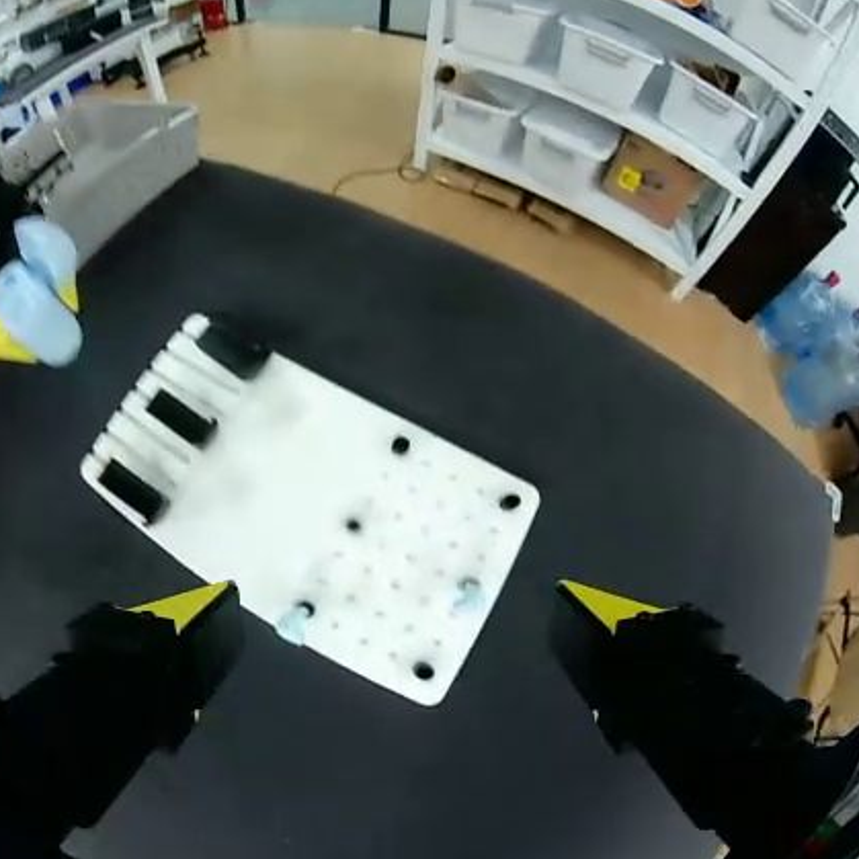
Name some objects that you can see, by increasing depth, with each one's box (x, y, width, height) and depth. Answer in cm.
1. light blue plastic piece: [275, 605, 37, 41], 20.9 cm
2. white perforated board: [82, 316, 457, 389], 26.2 cm
3. gray plastic crate: [0, 100, 199, 164], 28.9 cm
4. white plastic bin: [523, 100, 98, 93], 112.8 cm
5. cardboard box: [603, 133, 102, 95], 117.4 cm
6. white plastic bin: [439, 74, 92, 80], 119.1 cm
7. cardboard box: [525, 199, 53, 35], 140.9 cm
8. cardboard box: [433, 160, 94, 51], 146.5 cm

